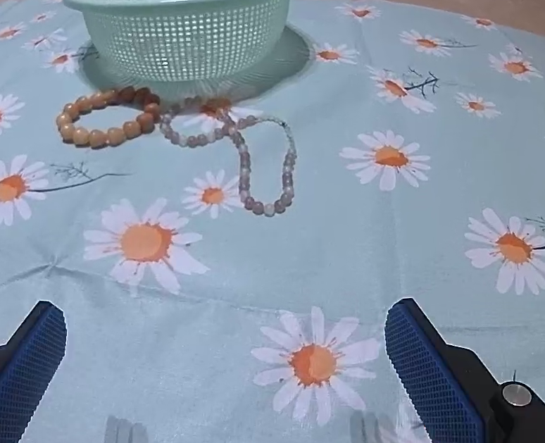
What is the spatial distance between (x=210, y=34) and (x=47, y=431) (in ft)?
0.848

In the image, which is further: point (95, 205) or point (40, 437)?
point (95, 205)

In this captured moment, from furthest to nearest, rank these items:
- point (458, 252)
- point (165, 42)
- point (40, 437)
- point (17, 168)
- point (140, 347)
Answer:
point (165, 42), point (17, 168), point (458, 252), point (140, 347), point (40, 437)

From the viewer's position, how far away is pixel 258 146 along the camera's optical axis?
0.276 metres

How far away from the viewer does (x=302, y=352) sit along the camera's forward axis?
0.181 metres

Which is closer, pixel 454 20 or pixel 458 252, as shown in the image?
pixel 458 252

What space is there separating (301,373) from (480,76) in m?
0.343

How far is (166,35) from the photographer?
268 millimetres

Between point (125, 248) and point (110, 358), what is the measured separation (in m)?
0.062

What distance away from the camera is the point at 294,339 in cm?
18.4

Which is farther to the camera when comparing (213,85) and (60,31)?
(60,31)

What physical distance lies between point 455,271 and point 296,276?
0.084m

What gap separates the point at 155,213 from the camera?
23.2 centimetres

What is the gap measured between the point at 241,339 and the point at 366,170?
5.32 inches

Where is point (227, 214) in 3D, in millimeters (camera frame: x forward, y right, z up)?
(234, -25, 4)

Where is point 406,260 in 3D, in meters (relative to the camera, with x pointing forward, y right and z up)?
(0.216, 0.069, -0.021)

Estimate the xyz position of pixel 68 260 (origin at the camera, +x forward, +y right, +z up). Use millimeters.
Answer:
(203, -103, -22)

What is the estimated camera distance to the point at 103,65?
1.117 feet

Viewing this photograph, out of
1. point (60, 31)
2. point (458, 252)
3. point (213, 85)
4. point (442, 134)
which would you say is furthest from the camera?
point (60, 31)

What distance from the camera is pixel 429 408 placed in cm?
9.1

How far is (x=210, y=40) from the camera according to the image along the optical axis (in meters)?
0.283

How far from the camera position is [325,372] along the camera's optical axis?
17.5 centimetres

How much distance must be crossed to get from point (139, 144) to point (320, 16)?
289 millimetres
